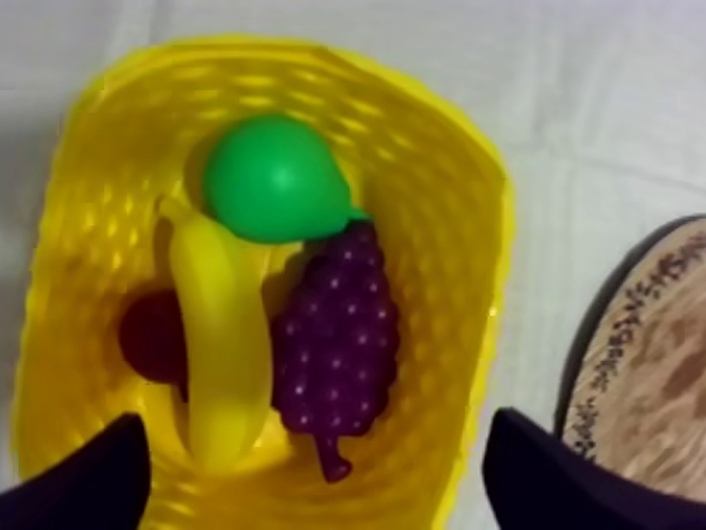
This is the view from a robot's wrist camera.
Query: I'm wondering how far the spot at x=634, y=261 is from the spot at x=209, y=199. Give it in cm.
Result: 28.4 cm
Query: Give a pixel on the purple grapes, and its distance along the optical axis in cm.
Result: x=338, y=346, 27.2 cm
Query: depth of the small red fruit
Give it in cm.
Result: 26.5 cm
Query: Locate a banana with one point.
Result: x=219, y=340
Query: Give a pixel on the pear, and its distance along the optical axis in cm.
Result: x=275, y=176, 25.7 cm
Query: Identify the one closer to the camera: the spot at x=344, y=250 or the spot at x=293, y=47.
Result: the spot at x=293, y=47
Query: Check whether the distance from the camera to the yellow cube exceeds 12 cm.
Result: not visible
